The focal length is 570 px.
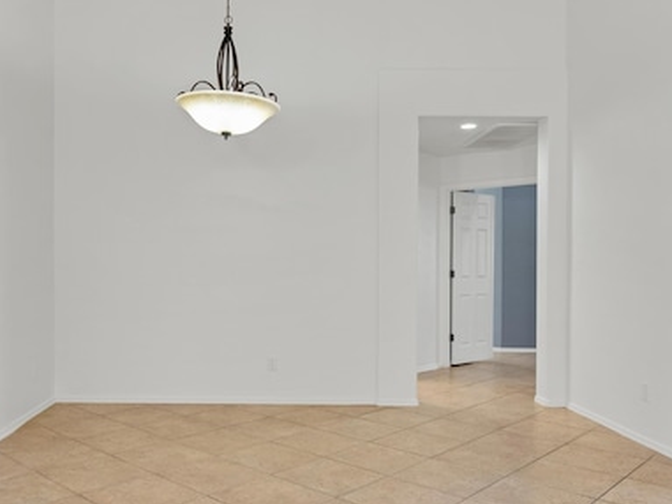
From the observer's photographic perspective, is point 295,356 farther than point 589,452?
Yes

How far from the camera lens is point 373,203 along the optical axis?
17.0ft

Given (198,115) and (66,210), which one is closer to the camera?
(198,115)

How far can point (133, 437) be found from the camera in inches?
154

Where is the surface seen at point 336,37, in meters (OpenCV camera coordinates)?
(-0.03, -1.91, 5.19)

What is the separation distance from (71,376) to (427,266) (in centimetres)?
432

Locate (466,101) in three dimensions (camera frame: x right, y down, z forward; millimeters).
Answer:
(1106, -1317, 5259)

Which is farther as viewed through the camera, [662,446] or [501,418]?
[501,418]

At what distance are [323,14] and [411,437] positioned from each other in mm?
3650

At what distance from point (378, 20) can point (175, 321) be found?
3.24 m

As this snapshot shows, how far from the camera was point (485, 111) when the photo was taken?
5278 mm

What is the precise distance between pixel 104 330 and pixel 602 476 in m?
3.87

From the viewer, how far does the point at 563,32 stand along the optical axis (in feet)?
17.7

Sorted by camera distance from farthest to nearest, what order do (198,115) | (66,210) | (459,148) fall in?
1. (459,148)
2. (66,210)
3. (198,115)

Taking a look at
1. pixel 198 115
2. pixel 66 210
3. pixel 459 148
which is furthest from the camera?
pixel 459 148

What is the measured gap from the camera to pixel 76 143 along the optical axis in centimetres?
484

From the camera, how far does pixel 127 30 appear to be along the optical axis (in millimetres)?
4948

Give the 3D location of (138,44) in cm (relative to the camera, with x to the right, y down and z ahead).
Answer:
(-178, -186, 496)

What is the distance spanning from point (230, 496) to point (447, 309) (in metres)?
4.87

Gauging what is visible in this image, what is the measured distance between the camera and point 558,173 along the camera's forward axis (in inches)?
211

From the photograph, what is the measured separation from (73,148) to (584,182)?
14.4 ft

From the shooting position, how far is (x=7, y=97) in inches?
156

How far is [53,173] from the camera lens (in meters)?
4.79
